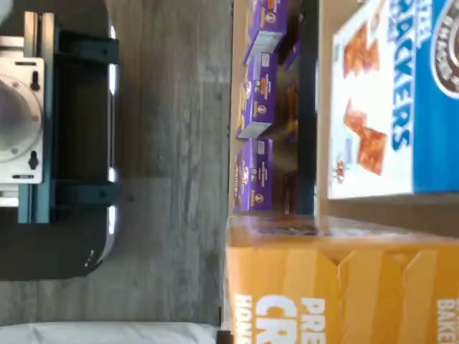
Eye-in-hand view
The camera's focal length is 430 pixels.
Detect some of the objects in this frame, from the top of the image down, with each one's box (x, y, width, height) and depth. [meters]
- purple snack box: [244, 0, 45, 64], 0.851 m
- blue and white snack box: [328, 0, 131, 199], 0.258 m
- purple snack box: [285, 42, 16, 30], 1.007 m
- purple snack box: [236, 52, 42, 86], 0.836 m
- purple snack box: [233, 138, 40, 74], 0.821 m

